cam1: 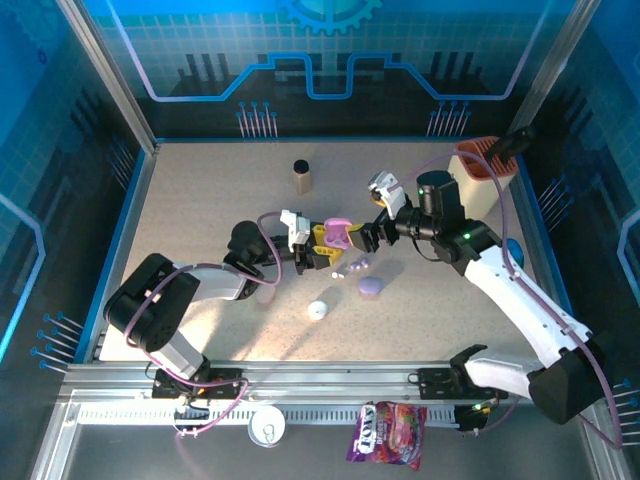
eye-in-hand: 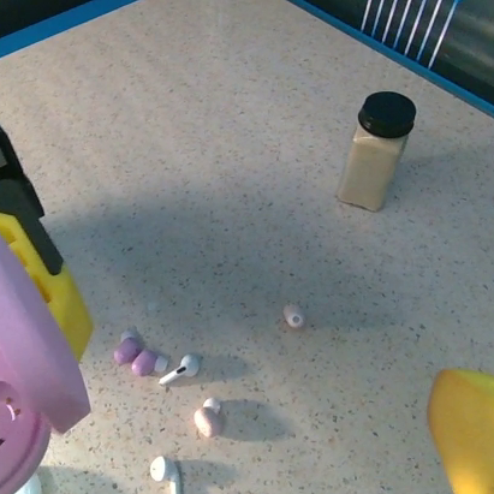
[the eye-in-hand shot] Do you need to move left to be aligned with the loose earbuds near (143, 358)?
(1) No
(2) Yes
2
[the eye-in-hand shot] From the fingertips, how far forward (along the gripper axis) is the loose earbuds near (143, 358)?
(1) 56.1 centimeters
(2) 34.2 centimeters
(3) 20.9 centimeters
3
